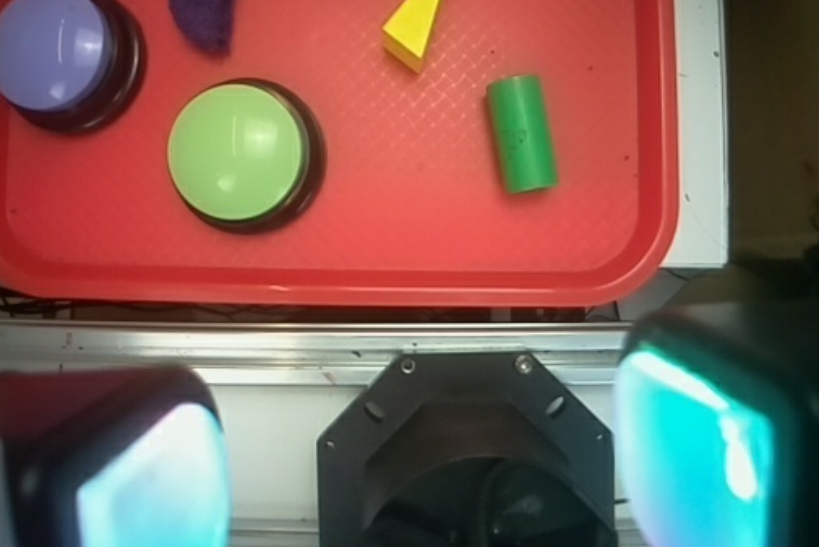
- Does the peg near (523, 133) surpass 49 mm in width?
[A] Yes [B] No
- B
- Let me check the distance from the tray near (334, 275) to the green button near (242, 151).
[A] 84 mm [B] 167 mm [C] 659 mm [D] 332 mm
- A
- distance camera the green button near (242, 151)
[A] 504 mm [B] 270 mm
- B
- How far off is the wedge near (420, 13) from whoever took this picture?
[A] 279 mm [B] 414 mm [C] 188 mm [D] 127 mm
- A
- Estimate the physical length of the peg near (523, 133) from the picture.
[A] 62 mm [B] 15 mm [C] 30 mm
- A
